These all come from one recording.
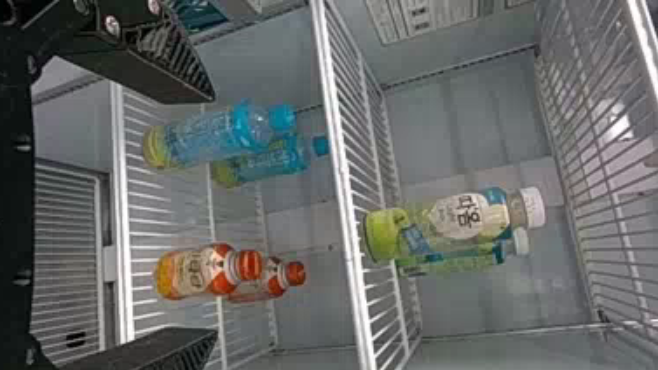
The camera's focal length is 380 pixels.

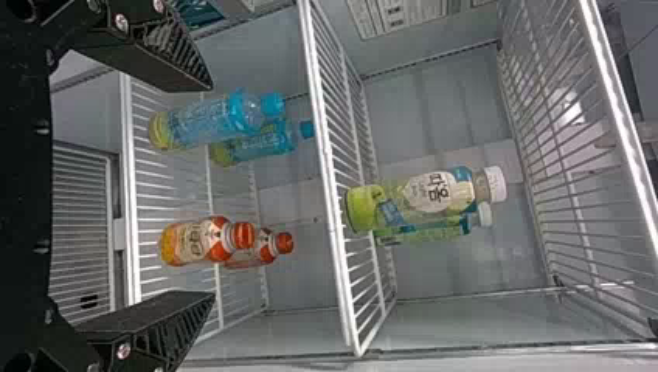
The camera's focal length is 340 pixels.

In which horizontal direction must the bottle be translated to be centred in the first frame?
left

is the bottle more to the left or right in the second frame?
right

